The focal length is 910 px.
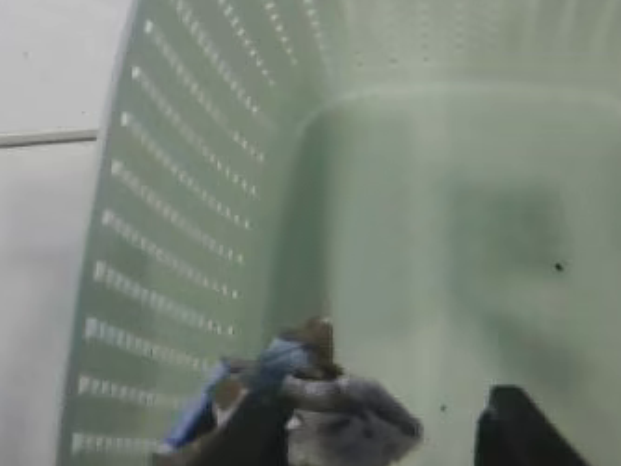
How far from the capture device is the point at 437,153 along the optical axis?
10.65 inches

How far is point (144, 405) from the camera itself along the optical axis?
209mm

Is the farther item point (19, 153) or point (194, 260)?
point (19, 153)

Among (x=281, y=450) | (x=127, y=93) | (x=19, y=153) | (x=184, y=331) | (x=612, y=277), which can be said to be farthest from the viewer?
(x=19, y=153)

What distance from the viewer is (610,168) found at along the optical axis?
26.1cm

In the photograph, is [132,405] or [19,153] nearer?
[132,405]

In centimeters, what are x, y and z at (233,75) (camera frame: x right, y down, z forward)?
(-2.0, -4.2, 24.3)

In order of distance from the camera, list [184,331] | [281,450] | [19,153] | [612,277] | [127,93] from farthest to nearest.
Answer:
[19,153]
[612,277]
[184,331]
[127,93]
[281,450]

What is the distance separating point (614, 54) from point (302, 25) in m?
0.089

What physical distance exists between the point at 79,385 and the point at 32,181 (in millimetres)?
127

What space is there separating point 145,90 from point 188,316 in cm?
6.1

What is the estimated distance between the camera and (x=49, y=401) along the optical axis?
0.891 ft

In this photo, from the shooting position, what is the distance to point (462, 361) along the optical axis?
0.253 metres

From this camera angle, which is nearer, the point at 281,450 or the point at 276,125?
the point at 281,450

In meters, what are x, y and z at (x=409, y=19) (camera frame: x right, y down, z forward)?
(0.028, -0.061, 0.256)

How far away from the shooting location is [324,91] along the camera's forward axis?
0.276 metres

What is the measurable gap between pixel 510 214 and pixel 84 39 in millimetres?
149

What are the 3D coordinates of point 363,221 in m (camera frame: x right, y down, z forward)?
(0.016, -0.003, 0.268)

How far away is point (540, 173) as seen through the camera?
0.867 feet

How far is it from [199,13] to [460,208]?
0.310 feet

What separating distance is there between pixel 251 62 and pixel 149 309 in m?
0.077

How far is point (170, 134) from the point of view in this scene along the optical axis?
8.50 inches

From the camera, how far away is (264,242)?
268 mm
